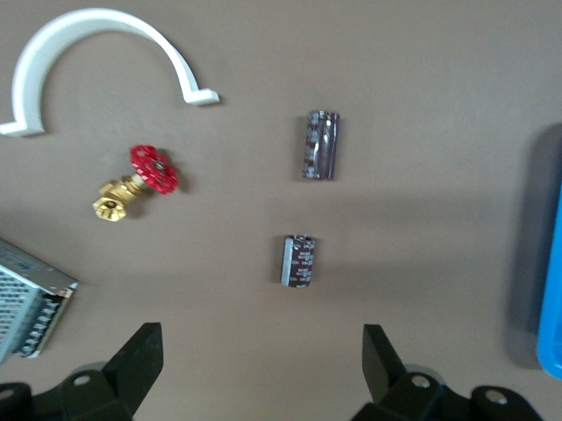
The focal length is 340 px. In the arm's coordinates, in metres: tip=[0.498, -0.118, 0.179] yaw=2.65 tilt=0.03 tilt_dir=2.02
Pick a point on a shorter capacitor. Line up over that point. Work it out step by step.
Shorter capacitor: pixel (299, 260)
Going straight down, the gripper lands at: (270, 256)
Error right in the image: about 0.028 m
Error up in the image: about 0.001 m
Image right, in the arm's axes = (cos(yaw), sin(yaw)) = (cos(2.65), sin(2.65)) = (-0.882, 0.472)
Image up, in the arm's axes = (-sin(yaw), cos(yaw)) = (-0.472, -0.882)
Move = error right * image right + error up * image up = 0.028 * (-0.882, 0.472) + 0.001 * (-0.472, -0.882) = (-0.025, 0.012) m
Target = tip + move = (0.498, -0.118) + (-0.025, 0.012) = (0.473, -0.106) m
Length of the move = sqrt((-0.025)^2 + 0.012^2) = 0.028 m
Lined up already (within 0.02 m)? 0.028 >= 0.02, so no
